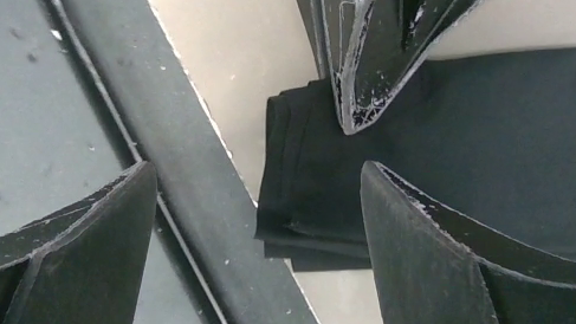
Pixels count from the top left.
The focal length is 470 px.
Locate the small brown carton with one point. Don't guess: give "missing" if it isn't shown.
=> missing
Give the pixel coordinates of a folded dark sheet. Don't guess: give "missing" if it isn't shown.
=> (506,142)
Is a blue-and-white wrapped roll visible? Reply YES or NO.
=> NO
